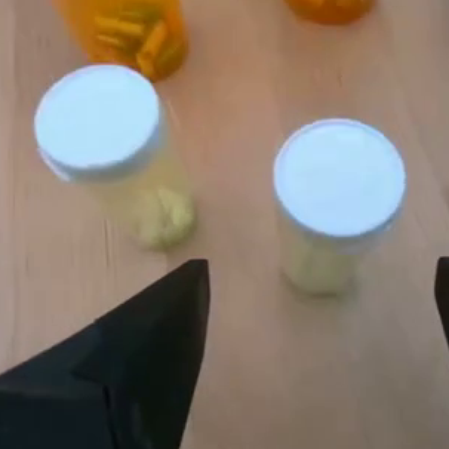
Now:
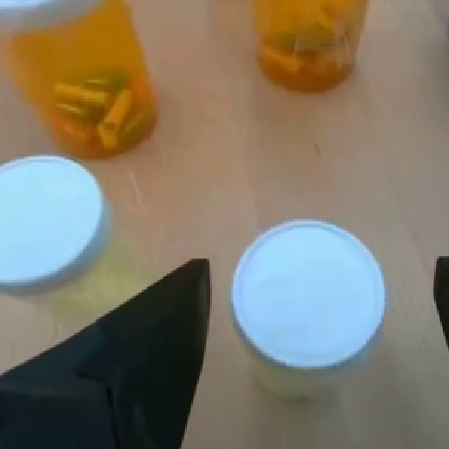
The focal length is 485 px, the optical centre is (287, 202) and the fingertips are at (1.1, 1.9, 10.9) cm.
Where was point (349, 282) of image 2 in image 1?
[374, 169]
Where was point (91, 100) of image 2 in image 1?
[128, 31]
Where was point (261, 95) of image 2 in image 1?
[287, 27]
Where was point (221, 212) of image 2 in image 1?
[251, 136]
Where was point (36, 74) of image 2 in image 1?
[81, 3]
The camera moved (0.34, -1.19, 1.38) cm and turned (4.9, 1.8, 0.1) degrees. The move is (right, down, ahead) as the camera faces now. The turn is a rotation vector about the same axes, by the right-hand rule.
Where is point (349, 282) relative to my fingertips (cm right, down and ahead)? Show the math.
Match in image 1: (374, 169)
Lens distortion: small
With the camera's turn undone = (374, 169) rotated by (-4.9, -1.8, -0.1) degrees = (358, 210)
Shift in y = 210 - 282 = -72 px
Pixels from centre = 210 - 202 = 8 px
Depth = (focal length * move down - pixels from centre * move ahead) / shift = (485 * (-1.19) - 8 * 1.38) / (-72) = (-577.15 - 11.04) / (-72) = -588.19 / (-72) = 8.2 cm
Right of the camera = (x - centre x) * depth / focal length = (349 - 287) * 8.2 / 485 = 1.0 cm
Down from the camera = (y - centre y) * depth / focal length = (282 - 202) * 8.2 / 485 = 1.4 cm
From the fingertips = (right, down, depth) - fingertips = (1.0, 1.4, 8.2) - (1.1, 1.9, 10.9) = (-0.1, -0.5, -2.7) cm
Would closing now pinch that exact spot? maybe
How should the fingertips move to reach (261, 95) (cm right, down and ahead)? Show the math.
Match in image 1: (287, 27)
Lens distortion: small
With the camera's turn undone = (287, 27) rotated by (-4.9, -1.8, -0.1) degrees = (272, 73)
Shift in y = 73 - 95 = -22 px
Pixels from centre = 73 - 202 = -129 px
Depth = (focal length * move down - pixels from centre * move ahead) / shift = (485 * (-1.19) - (-129) * 1.38) / (-22) = (-577.15 - (-178.02)) / (-22) = -399.13 / (-22) = 18.1 cm
Right of the camera = (x - centre x) * depth / focal length = (261 - 287) * 18.1 / 485 = -1.0 cm
Down from the camera = (y - centre y) * depth / focal length = (95 - 202) * 18.1 / 485 = -4.0 cm
From the fingertips = (right, down, depth) - fingertips = (-1.0, -4.0, 18.1) - (1.1, 1.9, 10.9) = (-2.1, -5.9, 7.2) cm
Would closing now pinch that exact spot? no
